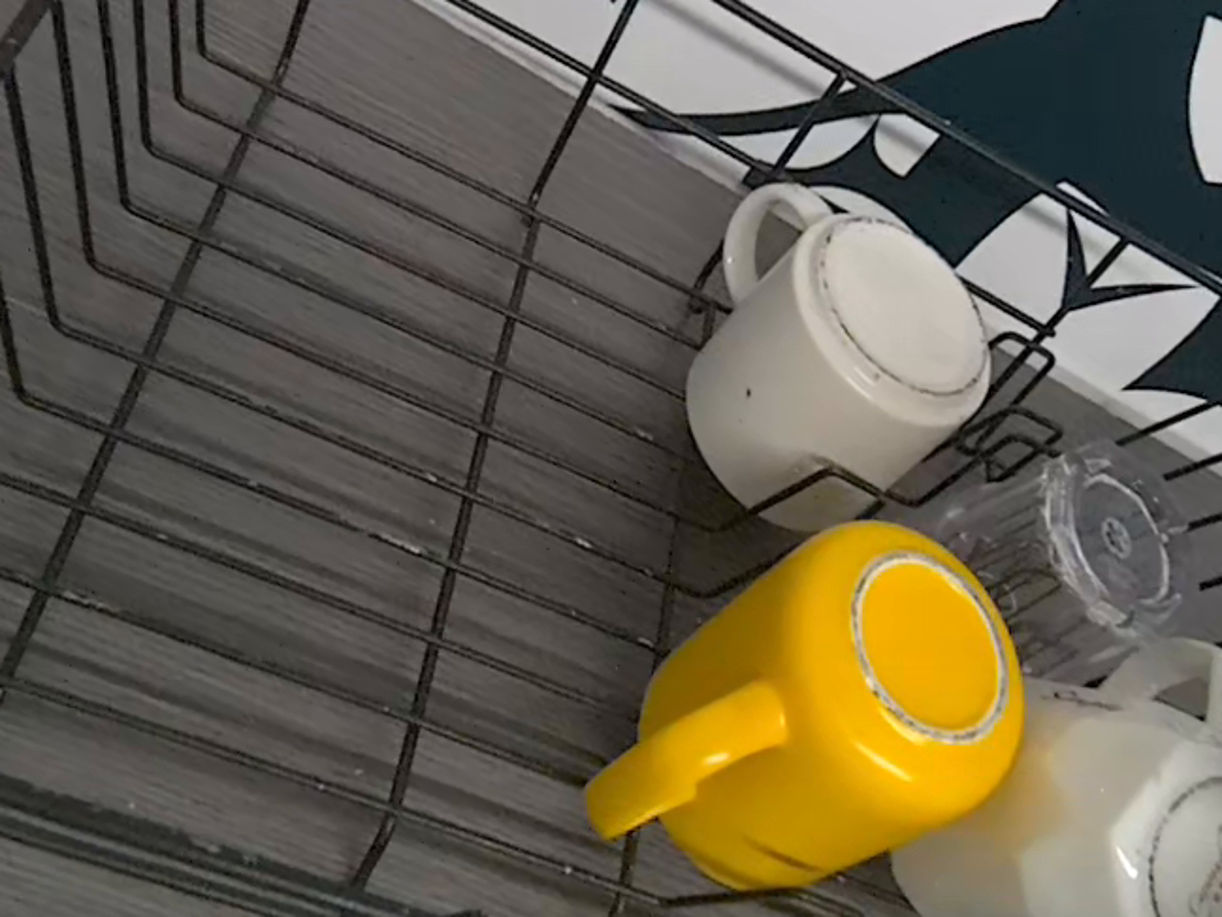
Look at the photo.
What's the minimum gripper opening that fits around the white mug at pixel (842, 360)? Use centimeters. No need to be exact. 9 cm.
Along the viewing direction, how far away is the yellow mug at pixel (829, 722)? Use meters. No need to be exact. 0.32 m.
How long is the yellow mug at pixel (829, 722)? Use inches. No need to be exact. 4 in.
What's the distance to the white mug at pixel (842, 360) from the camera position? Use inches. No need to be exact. 16 in.
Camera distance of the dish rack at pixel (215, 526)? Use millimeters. 391 mm.
